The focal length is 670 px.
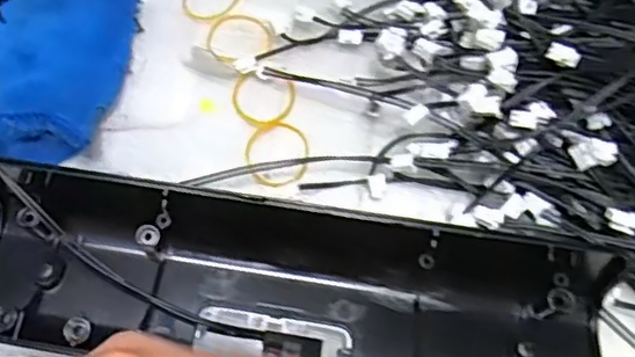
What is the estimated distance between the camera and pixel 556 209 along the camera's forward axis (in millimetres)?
288

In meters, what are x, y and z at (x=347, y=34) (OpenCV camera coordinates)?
(0.013, -0.067, 0.313)

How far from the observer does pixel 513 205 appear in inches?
11.32

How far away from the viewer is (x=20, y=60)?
302 millimetres

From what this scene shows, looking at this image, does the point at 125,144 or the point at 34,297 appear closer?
the point at 34,297

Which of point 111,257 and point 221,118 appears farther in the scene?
point 221,118

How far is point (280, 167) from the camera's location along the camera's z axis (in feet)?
0.98

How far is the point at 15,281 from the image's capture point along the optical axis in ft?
0.86

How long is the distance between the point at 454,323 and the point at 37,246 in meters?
0.17

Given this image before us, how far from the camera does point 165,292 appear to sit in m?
0.27

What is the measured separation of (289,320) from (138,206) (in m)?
0.09

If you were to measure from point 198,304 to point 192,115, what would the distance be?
0.09m

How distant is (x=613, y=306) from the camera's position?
11.24 inches

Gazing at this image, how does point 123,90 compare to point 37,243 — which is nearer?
point 37,243

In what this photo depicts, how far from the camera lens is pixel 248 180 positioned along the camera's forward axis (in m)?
0.30

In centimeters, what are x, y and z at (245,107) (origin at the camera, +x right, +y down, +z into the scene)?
(-3.4, -3.3, 30.8)

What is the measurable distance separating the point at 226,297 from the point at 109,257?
52 mm

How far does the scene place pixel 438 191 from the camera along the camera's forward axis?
0.30 metres

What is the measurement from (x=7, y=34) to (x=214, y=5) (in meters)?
0.10

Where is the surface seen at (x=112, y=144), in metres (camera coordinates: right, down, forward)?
(-0.095, -0.016, 0.302)

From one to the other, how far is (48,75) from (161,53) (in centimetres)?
5.4
